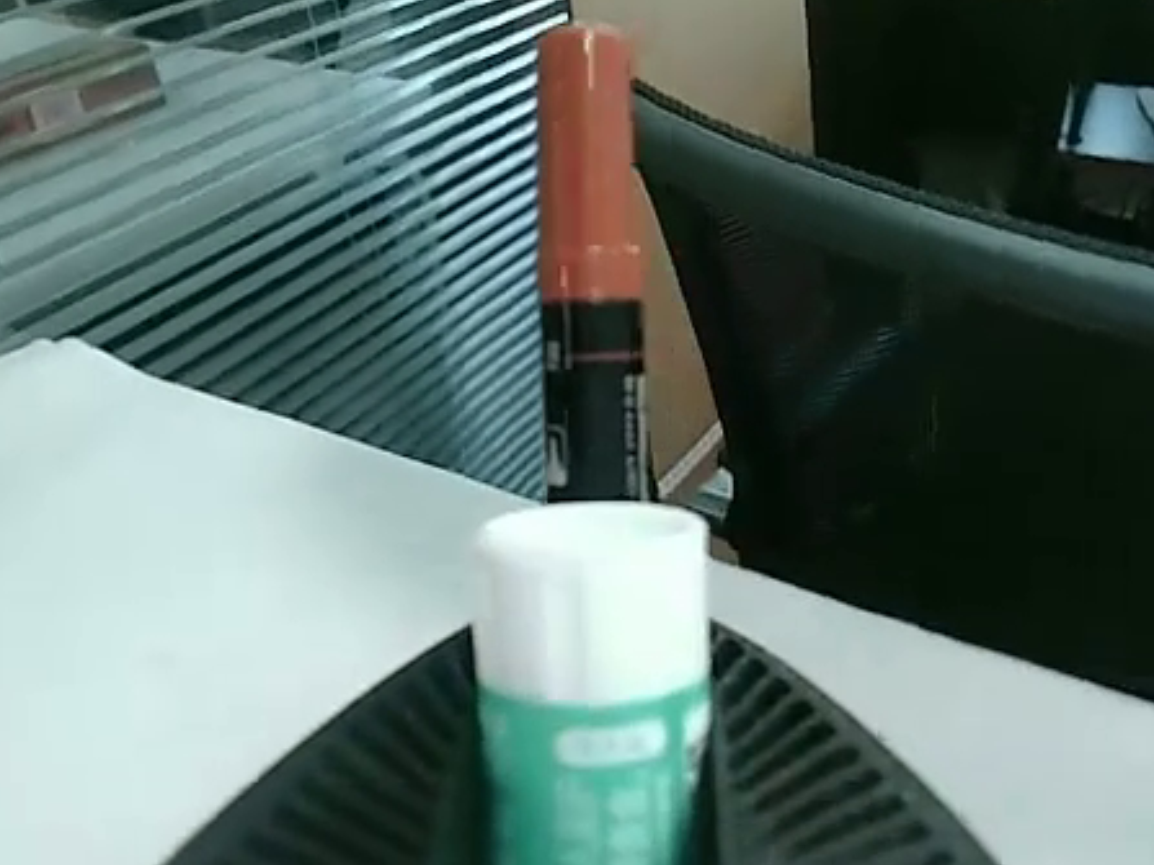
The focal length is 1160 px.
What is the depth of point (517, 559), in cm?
10.6
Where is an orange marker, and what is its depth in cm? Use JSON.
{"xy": [597, 445], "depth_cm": 12.5}
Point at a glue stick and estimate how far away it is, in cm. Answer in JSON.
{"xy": [592, 626], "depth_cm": 10.5}
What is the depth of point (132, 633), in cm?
49.7
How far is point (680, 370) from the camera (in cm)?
125.5
